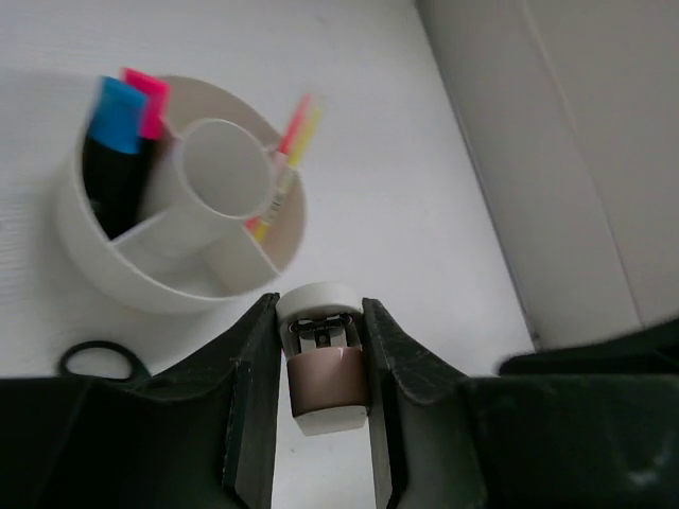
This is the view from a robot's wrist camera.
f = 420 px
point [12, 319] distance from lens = 25.1 centimeters
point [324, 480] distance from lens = 36.5 centimeters
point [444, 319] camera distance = 54.9 centimeters
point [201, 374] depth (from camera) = 7.9 centimeters
